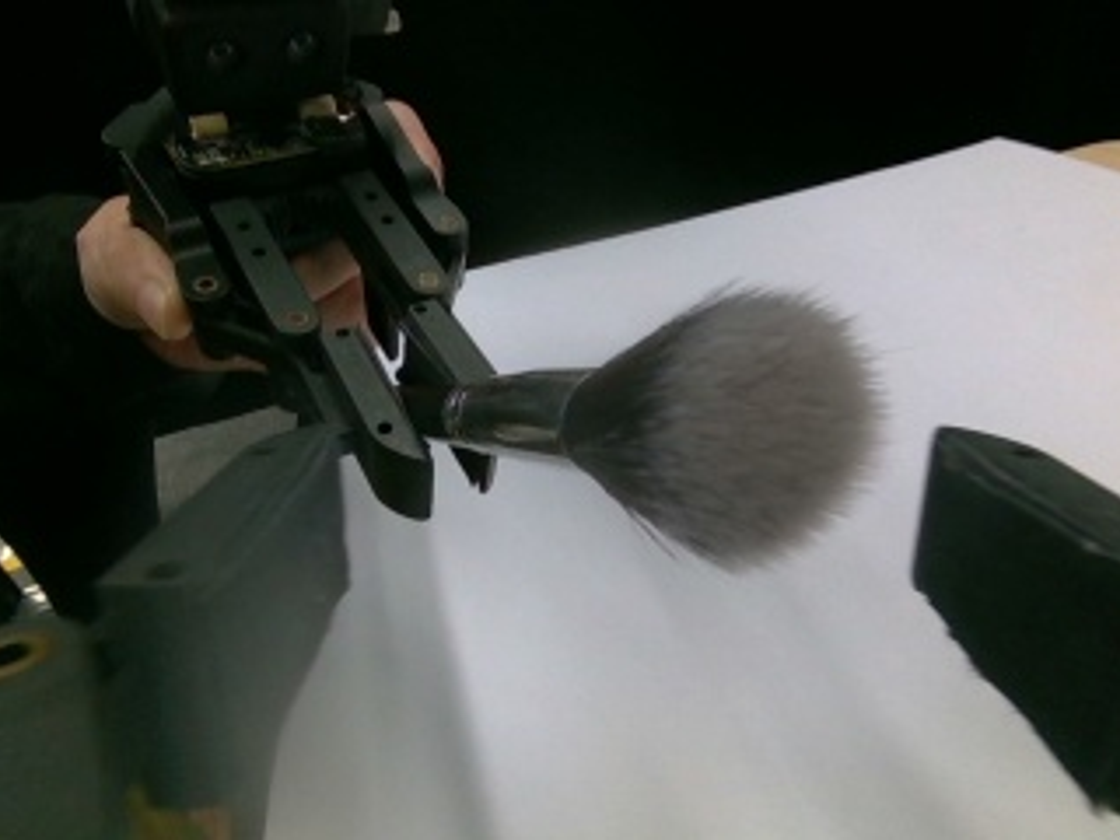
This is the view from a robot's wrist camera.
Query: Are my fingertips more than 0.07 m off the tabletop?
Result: Yes.
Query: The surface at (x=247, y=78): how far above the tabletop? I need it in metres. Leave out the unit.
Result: 0.180
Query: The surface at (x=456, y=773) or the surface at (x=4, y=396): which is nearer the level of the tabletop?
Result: surface at (x=456, y=773)
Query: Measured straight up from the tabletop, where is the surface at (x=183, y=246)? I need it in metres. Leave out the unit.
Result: 0.154
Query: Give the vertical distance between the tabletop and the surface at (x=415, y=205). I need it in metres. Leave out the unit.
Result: 0.145
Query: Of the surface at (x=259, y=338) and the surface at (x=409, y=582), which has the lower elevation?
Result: surface at (x=409, y=582)
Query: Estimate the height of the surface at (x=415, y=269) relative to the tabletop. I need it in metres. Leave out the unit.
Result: 0.137
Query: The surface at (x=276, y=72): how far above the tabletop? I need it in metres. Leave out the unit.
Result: 0.180
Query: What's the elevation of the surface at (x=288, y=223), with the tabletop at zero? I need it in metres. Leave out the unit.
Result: 0.145
